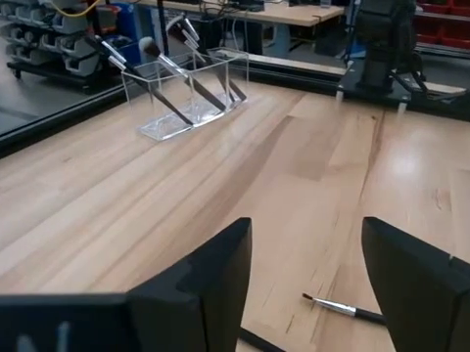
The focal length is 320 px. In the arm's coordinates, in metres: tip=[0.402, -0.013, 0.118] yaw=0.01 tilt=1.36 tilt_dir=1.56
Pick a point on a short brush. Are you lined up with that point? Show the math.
Short brush: at (342, 308)
Going straight down, the gripper lands: below the picture
Gap right in the picture ≈ 0.046 m
Gap up in the picture ≈ 0.060 m
Picture right, in the arm's axes = (cos(yaw), sin(yaw)) = (cos(0.01), sin(0.01)) = (1.000, 0.010)
Picture up, in the arm's axes = (-sin(yaw), cos(yaw)) = (-0.010, 1.000)
Move = gap right × picture right + gap up × picture up = 0.046 × (1.000, 0.010) + 0.060 × (-0.010, 1.000) = (0.045, 0.060) m
Target = tip + move = (0.402, -0.013) + (0.045, 0.060) = (0.447, 0.047) m
Length of the move = √(0.045² + 0.060²) = 0.075 m
Lined up (within 0.02 m)? 0.075 ≥ 0.02, so no
